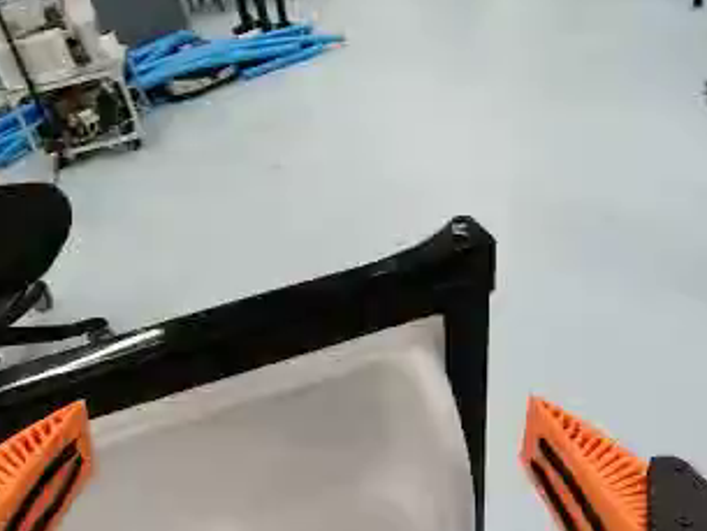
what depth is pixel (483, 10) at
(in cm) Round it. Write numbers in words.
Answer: Four hundred seven centimetres
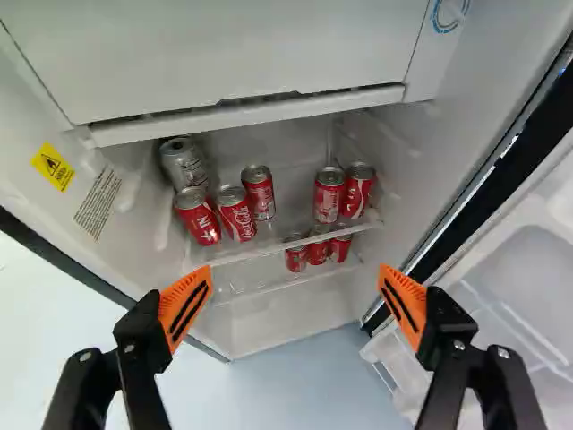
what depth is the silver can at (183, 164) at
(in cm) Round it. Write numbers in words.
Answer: Thirty-four centimetres
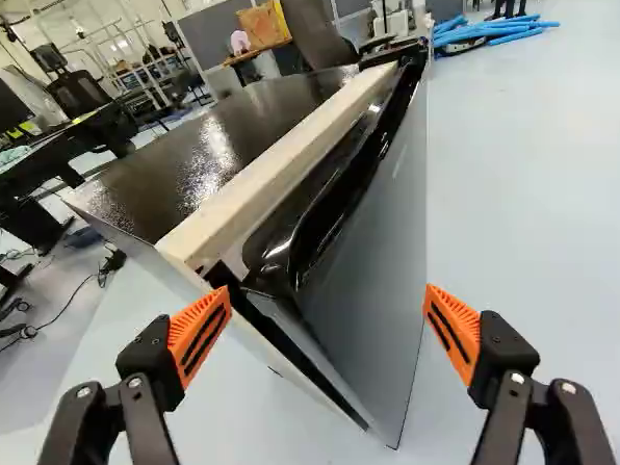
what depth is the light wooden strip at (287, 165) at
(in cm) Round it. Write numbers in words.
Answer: Twenty-four centimetres
